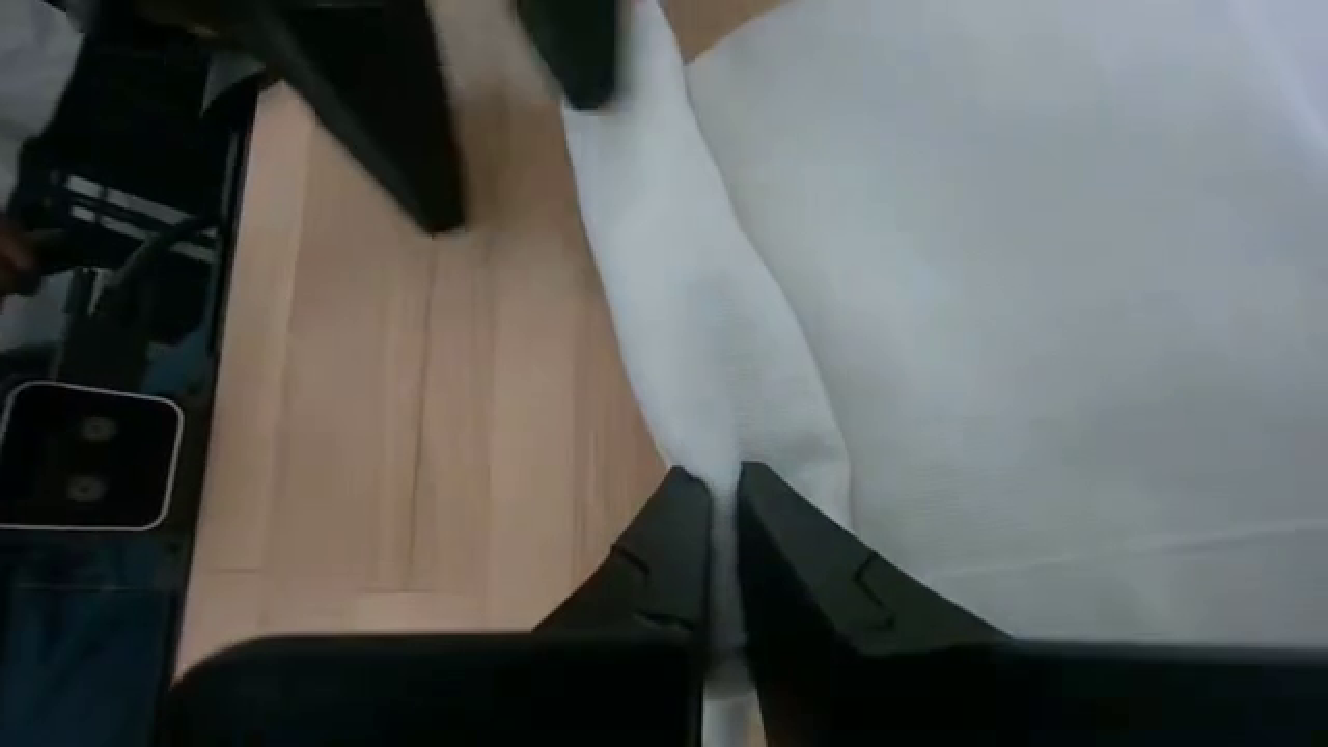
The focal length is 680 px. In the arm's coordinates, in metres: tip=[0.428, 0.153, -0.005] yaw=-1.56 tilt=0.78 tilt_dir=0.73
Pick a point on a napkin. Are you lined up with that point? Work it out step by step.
Napkin: at (772, 449)
Spot straight below the gripper: (739, 490)
Offset right in the picture: about 0.006 m
Offset up in the picture: about 0.006 m
Picture right, in the arm's axes = (cos(yaw), sin(yaw)) = (cos(-1.56), sin(-1.56)) = (0.011, -1.000)
Picture up, in the arm's axes = (-sin(yaw), cos(yaw)) = (1.000, 0.011)
Move = offset right * picture right + offset up * picture up = 0.006 * (0.011, -1.000) + 0.006 * (1.000, 0.011) = (0.006, -0.006) m
Goal = tip + move = (0.428, 0.153) + (0.006, -0.006) = (0.434, 0.147) m
Distance to move = sqrt(0.006^2 + (-0.006)^2) = 0.008 m
Lined up (within 0.02 m)? 0.008 < 0.02, so yes
